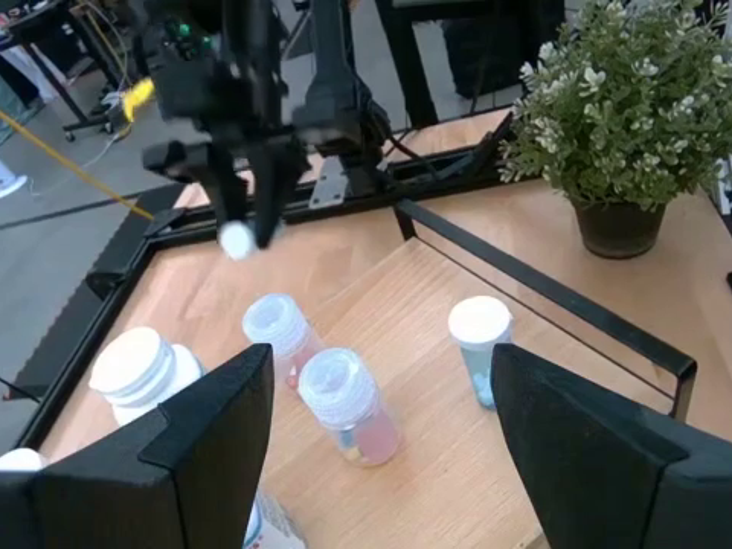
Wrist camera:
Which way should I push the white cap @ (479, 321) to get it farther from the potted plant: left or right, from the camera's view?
left
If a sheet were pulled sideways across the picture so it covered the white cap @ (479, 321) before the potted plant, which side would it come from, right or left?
left
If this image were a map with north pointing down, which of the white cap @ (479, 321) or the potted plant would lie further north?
the white cap
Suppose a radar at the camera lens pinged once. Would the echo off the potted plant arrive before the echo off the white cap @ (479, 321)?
no
